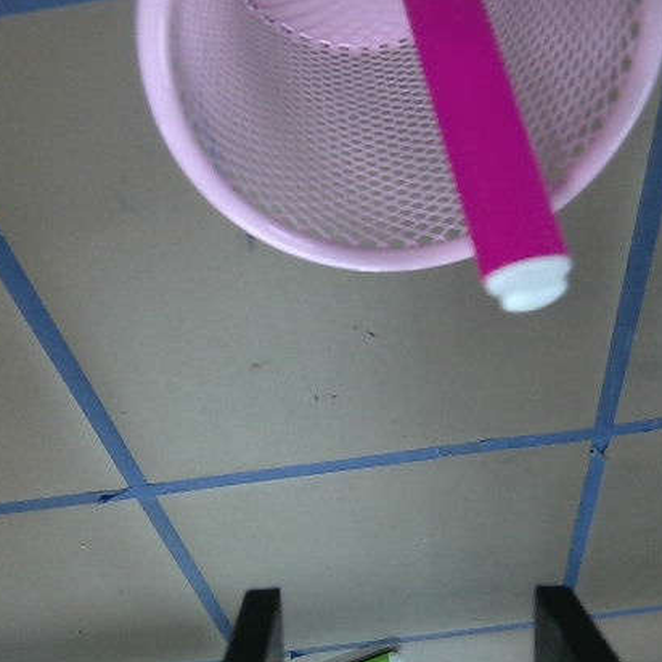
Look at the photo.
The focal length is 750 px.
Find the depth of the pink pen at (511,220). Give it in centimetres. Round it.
11 cm

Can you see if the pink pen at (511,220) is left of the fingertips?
no

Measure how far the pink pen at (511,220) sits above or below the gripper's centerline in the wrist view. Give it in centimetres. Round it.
up: 8 cm

